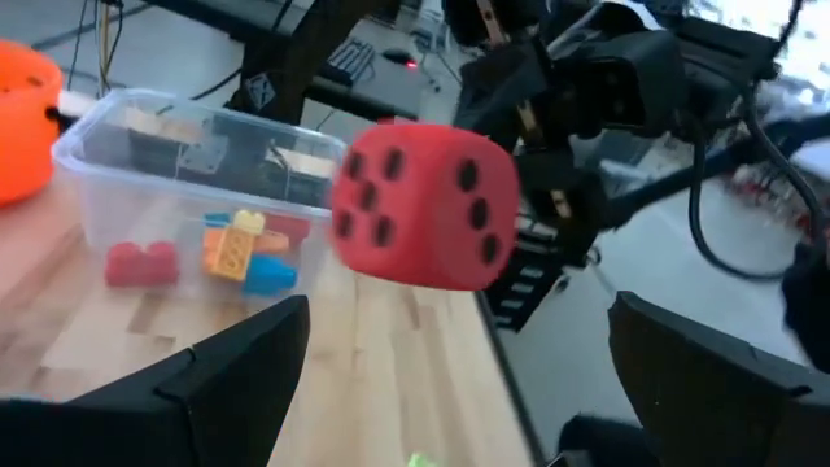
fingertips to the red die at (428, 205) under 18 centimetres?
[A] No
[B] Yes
B
